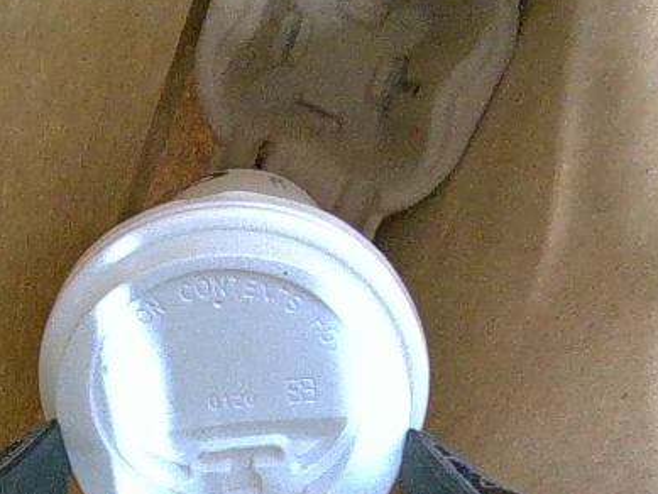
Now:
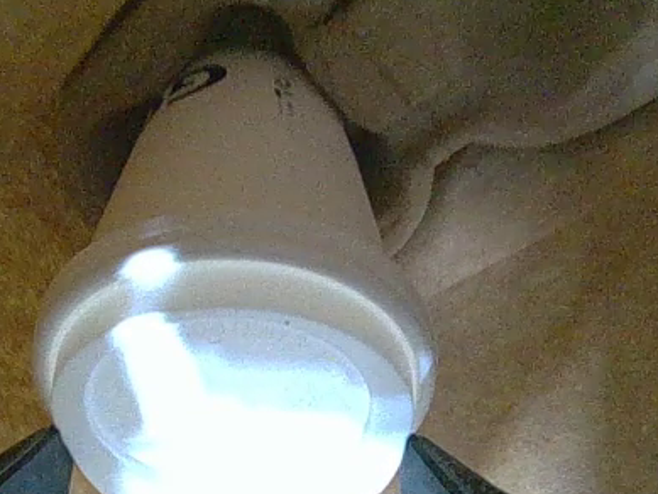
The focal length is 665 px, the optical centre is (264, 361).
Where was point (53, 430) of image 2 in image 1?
on the gripper
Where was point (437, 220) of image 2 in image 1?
hidden
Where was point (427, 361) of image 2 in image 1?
moved
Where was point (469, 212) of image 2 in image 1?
hidden
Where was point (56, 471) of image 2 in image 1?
on the gripper
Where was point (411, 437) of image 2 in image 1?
on the gripper
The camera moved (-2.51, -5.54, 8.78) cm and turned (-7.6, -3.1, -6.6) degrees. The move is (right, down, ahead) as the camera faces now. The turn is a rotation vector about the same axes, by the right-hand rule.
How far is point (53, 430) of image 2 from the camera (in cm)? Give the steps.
Same point in image 1: it moves with the camera, so can't triangulate
Depth by eye ≈ 13.4 cm
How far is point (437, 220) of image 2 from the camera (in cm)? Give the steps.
Same point in image 1: hidden, so can't triangulate
Depth by eye ≈ 25.6 cm
